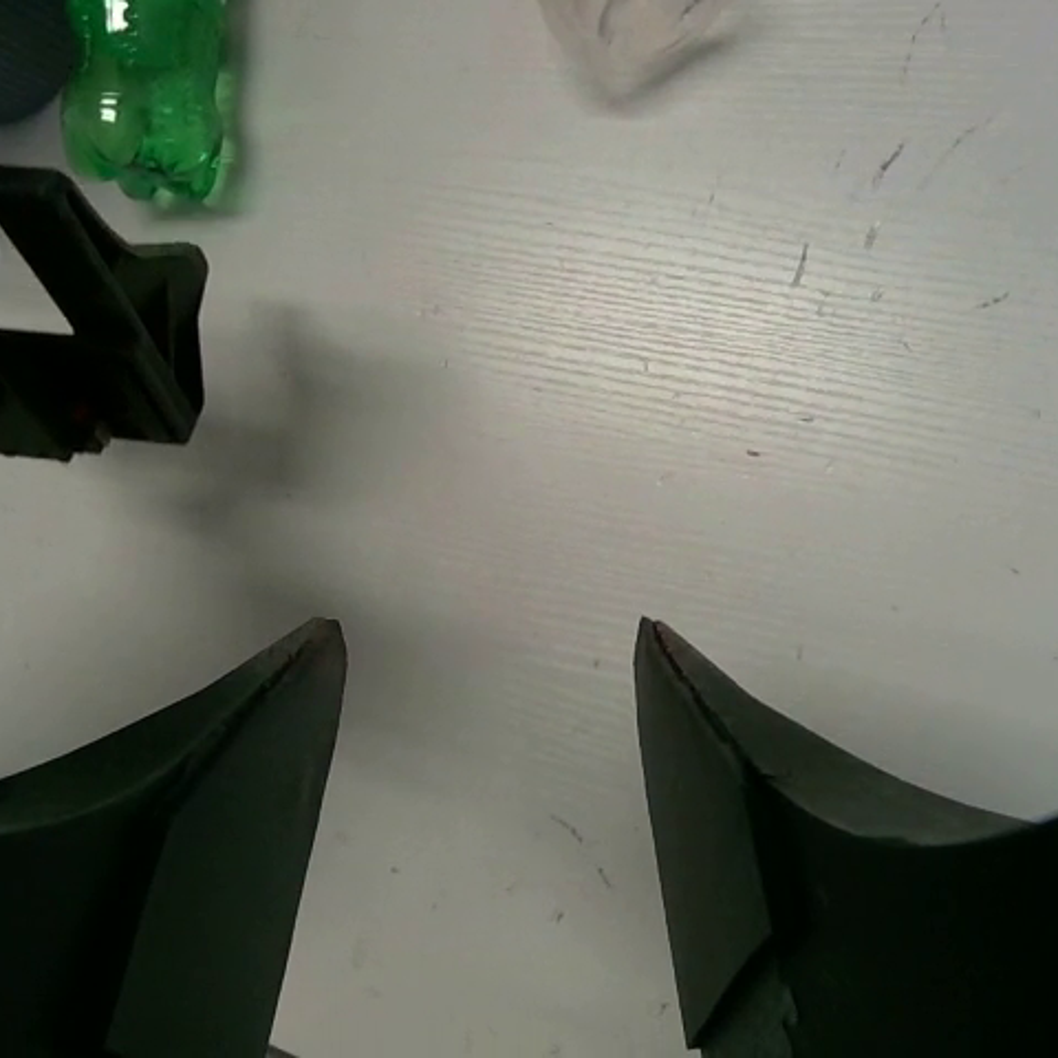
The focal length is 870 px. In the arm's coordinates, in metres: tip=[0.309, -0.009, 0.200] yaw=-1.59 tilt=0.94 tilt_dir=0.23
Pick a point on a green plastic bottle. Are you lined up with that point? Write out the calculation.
Green plastic bottle: at (144, 122)
Spot straight below the gripper: (663, 592)
Error right in the image: about -0.201 m
Error up in the image: about 0.183 m
Image right, in the arm's axes = (cos(yaw), sin(yaw)) = (cos(-1.59), sin(-1.59)) = (-0.019, -1.000)
Image up, in the arm's axes = (-sin(yaw), cos(yaw)) = (1.000, -0.019)
Move = error right * image right + error up * image up = -0.201 * (-0.019, -1.000) + 0.183 * (1.000, -0.019) = (0.187, 0.198) m
Goal = tip + move = (0.309, -0.009) + (0.187, 0.198) = (0.496, 0.189) m
Length of the move = sqrt(0.187^2 + 0.198^2) = 0.272 m
Lined up (within 0.02 m)? 0.272 >= 0.02, so no
